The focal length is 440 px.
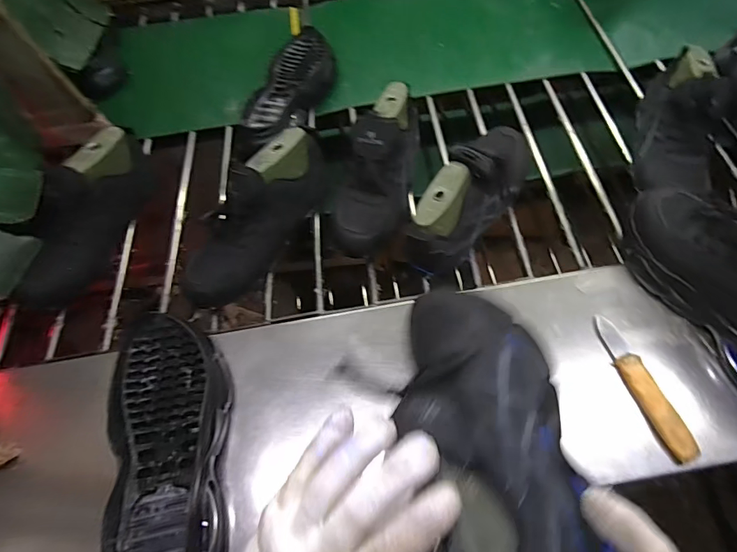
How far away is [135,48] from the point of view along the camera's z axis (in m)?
0.922

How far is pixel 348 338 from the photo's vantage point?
51.5 cm

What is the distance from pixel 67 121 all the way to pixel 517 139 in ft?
2.401

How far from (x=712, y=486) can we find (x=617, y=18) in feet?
3.488

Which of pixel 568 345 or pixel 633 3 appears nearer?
pixel 568 345

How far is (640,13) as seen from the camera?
832 millimetres

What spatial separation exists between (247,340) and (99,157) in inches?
12.98

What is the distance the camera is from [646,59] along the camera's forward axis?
75.4cm

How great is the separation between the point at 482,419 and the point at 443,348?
3.36 inches

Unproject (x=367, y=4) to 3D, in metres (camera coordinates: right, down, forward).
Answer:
(0.002, -0.575, 0.930)

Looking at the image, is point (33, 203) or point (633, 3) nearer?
point (33, 203)

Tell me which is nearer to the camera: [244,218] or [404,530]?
[404,530]

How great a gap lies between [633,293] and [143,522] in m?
0.581

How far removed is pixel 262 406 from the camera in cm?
50.2

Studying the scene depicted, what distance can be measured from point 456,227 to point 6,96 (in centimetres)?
66.8

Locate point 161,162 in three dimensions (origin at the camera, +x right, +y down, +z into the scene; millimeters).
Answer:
(-362, -199, 809)

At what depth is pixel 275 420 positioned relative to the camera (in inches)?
19.44

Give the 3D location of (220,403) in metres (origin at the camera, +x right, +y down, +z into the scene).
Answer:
(-0.156, 0.137, 0.483)

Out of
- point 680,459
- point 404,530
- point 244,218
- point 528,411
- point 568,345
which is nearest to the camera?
point 404,530

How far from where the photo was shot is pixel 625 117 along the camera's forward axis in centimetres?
68.8

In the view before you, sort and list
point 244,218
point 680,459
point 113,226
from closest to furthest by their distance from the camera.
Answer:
point 680,459
point 244,218
point 113,226

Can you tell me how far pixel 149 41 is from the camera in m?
0.935

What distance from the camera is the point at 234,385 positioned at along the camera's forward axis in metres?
0.513
